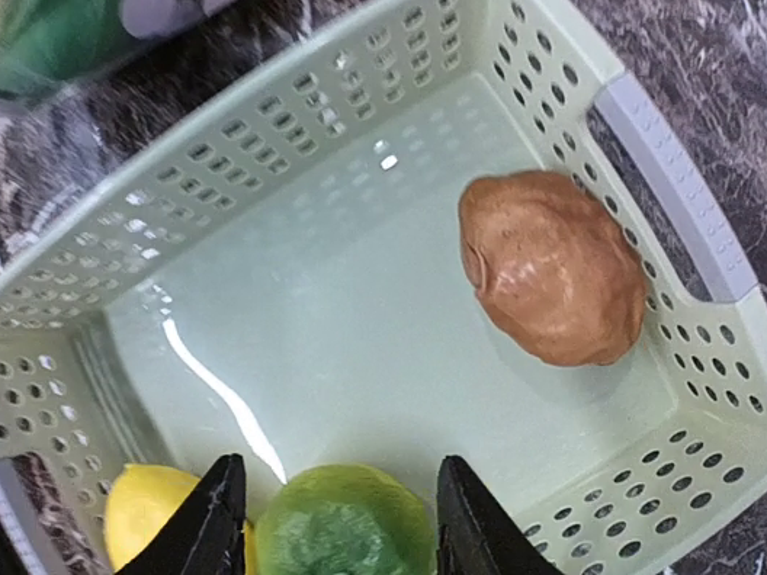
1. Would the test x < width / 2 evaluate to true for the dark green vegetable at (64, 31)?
Yes.
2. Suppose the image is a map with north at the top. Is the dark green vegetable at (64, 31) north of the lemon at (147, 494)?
Yes.
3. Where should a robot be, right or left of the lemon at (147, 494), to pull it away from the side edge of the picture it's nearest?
Right.
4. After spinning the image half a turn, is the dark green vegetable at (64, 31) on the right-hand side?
Yes.
